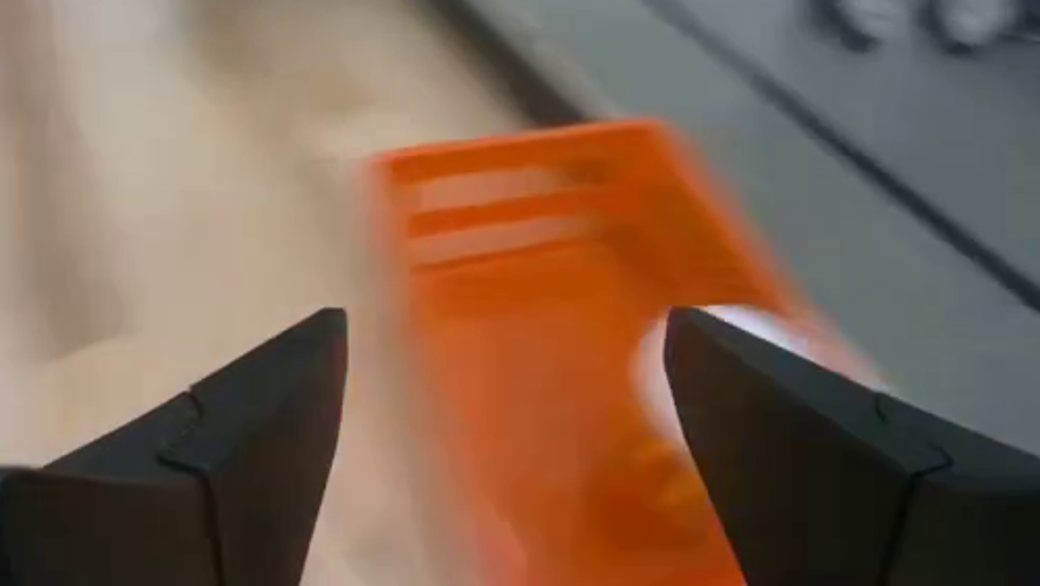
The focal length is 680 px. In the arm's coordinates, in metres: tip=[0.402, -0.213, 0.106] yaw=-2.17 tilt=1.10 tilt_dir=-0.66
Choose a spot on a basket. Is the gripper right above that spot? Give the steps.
Basket: at (578, 329)
Going straight down, the gripper lands at: (431, 555)
Error right in the picture ≈ 0.052 m
Error up in the picture ≈ 0.078 m
Picture right, in the arm's axes = (cos(yaw), sin(yaw)) = (cos(-2.17), sin(-2.17)) = (-0.564, -0.826)
Picture up, in the arm's axes = (-sin(yaw), cos(yaw)) = (0.826, -0.564)
Move = error right · picture right + error up · picture up = 0.052 · (-0.564, -0.826) + 0.078 · (0.826, -0.564) = (0.035, -0.087) m
Goal = tip + move = (0.402, -0.213) + (0.035, -0.087) = (0.437, -0.300) m
Distance to move = √(0.035² + (-0.087)²) = 0.094 m
Lined up (within 0.02 m)? 0.094 ≥ 0.02, so no
